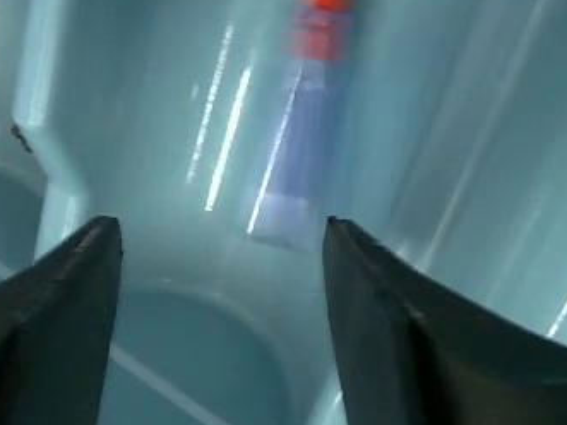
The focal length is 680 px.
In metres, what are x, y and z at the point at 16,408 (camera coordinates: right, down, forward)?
(-0.030, 0.022, 0.077)

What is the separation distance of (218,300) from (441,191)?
0.132 metres

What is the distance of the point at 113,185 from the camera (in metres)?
0.242

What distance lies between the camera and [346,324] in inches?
4.80

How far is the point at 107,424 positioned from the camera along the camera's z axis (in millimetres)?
223

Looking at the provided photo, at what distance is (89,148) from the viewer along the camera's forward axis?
224 mm

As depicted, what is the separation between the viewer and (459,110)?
0.148m

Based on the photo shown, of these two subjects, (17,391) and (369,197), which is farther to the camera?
(369,197)

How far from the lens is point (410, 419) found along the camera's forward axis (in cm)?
8.2

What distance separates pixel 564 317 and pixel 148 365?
0.448 feet

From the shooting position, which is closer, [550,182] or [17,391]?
[17,391]

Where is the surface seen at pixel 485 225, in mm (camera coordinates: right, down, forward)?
(52, 3, 180)

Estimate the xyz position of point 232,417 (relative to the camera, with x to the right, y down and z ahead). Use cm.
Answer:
(-1.8, 6.8, 23.5)

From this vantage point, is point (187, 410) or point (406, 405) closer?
point (406, 405)

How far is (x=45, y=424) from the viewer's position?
0.089 metres

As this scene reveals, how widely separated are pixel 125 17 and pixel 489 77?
118 mm

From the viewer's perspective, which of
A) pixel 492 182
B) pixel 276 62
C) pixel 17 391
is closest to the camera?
pixel 17 391

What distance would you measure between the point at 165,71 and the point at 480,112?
12.0cm

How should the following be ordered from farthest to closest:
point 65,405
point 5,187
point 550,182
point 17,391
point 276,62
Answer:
point 5,187 → point 276,62 → point 550,182 → point 65,405 → point 17,391

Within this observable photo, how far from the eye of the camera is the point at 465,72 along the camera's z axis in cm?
14.5

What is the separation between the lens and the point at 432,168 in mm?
155

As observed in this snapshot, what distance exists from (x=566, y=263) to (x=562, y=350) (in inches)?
5.35

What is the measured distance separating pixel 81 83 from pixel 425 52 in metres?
0.108
